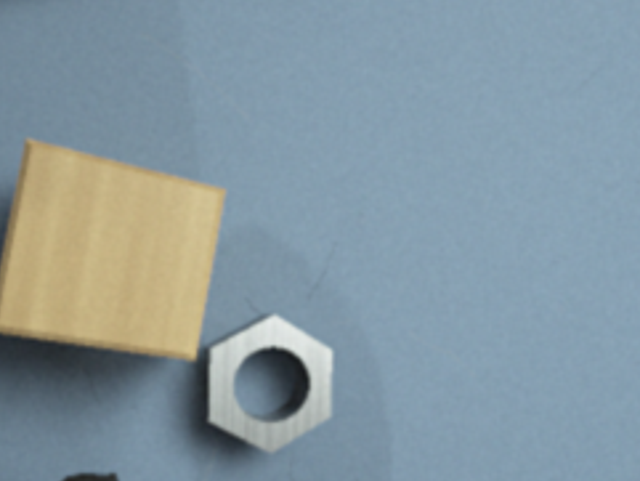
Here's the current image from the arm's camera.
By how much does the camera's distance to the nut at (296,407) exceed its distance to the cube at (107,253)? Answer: Roughly 33 mm farther from the camera.
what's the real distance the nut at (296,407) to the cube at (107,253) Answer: Somewhere around 66 mm.
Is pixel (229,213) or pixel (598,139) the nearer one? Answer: Pixel (229,213) is closest.
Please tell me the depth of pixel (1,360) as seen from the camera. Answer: Depth: 181 mm.
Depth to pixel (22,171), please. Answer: 151 mm, roughly.
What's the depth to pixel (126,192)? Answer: Roughly 155 mm from the viewpoint.
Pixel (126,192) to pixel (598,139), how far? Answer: That's roughly 167 mm.
